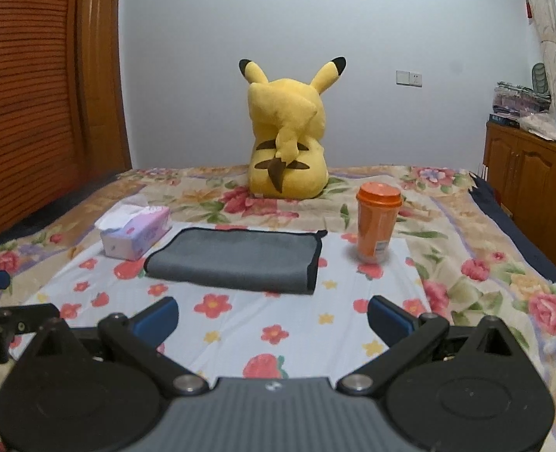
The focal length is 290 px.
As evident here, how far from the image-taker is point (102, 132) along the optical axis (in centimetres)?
162.7

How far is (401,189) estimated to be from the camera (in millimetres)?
894

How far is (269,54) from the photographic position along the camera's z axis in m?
1.545

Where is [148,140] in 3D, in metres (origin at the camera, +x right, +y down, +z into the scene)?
(-0.955, -0.635, 1.914)

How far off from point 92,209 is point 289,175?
61.3cm

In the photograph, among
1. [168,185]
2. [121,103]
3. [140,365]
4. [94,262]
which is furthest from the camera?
[121,103]

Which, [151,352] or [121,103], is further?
[121,103]

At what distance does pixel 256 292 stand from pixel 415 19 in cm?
183.9

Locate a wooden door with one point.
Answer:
(21, 112)

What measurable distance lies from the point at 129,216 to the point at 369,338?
1.705ft

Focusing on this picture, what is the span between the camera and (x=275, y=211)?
0.772 metres

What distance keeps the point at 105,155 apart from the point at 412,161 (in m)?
2.067

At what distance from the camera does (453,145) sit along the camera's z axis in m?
1.591

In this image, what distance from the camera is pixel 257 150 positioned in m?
0.840

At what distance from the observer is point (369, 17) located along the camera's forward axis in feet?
4.389

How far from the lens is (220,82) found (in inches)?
65.41

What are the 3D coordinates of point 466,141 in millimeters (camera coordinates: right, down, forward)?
(1252, -569, 1555)

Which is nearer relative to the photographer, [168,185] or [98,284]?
[98,284]
